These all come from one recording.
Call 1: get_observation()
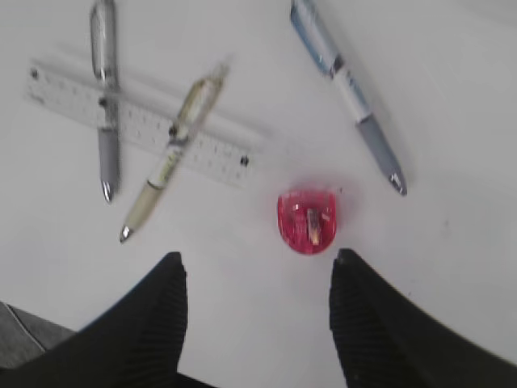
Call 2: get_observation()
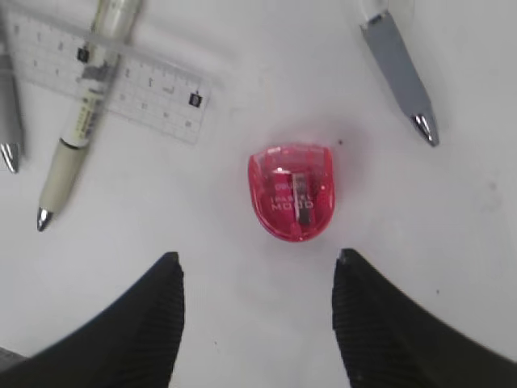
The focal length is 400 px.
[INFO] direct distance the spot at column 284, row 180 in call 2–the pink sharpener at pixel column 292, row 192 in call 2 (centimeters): 0.6
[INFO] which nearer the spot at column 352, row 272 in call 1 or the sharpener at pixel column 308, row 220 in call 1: spot at column 352, row 272 in call 1
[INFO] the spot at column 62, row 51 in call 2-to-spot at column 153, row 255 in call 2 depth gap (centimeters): 3.1
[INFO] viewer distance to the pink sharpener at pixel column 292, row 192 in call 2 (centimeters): 17.0
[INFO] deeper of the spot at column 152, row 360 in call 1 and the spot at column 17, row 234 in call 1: spot at column 17, row 234 in call 1
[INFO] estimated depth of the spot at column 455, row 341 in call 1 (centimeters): 7.3
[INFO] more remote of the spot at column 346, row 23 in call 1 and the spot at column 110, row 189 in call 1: spot at column 110, row 189 in call 1
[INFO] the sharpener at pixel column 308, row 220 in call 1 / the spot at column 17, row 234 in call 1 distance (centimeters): 22.6
